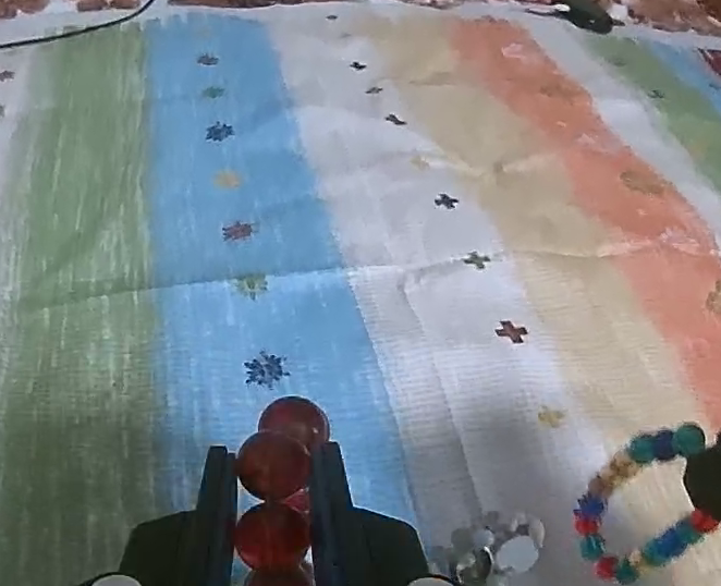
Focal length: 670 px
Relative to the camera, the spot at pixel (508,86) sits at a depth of 61.3 cm.
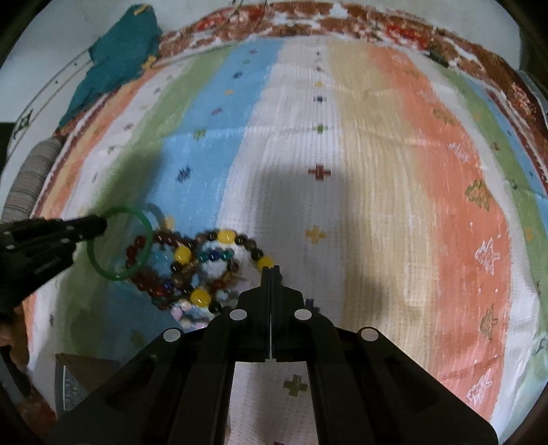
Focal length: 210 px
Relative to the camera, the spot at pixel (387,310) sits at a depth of 12.8 cm.
